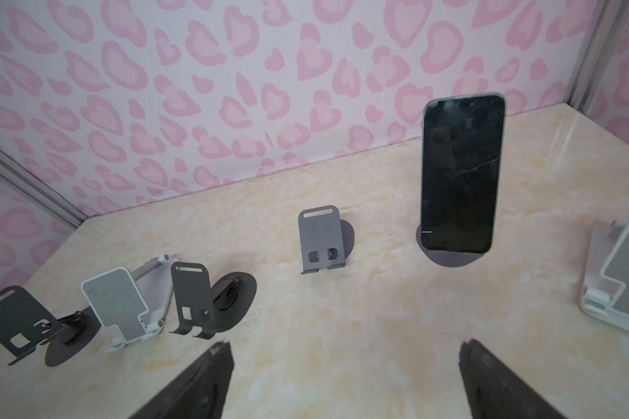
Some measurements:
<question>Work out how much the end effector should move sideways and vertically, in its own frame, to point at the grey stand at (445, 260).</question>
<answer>right 128mm / down 91mm</answer>
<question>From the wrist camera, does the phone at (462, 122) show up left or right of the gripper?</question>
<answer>right</answer>
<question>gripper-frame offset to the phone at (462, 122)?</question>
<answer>right 115mm / up 60mm / forward 179mm</answer>
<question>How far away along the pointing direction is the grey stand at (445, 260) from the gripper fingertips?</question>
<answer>about 182mm</answer>
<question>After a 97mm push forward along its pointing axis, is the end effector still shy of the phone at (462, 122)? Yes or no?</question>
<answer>yes</answer>
